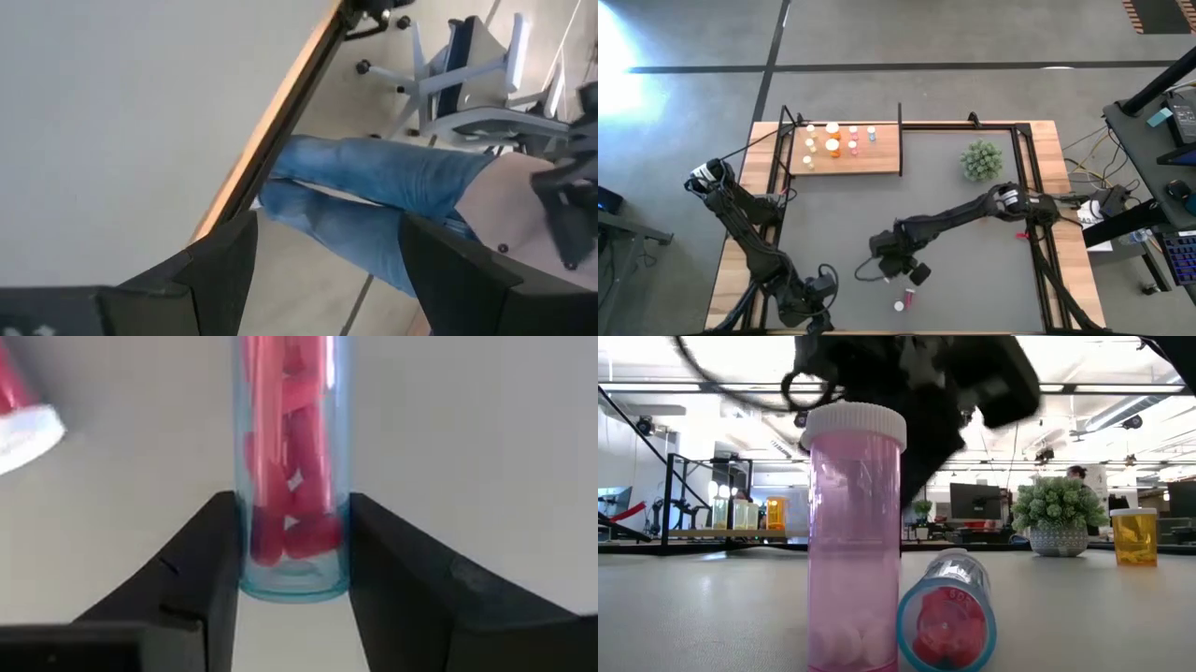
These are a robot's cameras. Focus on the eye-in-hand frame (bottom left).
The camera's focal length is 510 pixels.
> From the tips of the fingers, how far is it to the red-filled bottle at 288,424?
0.028m
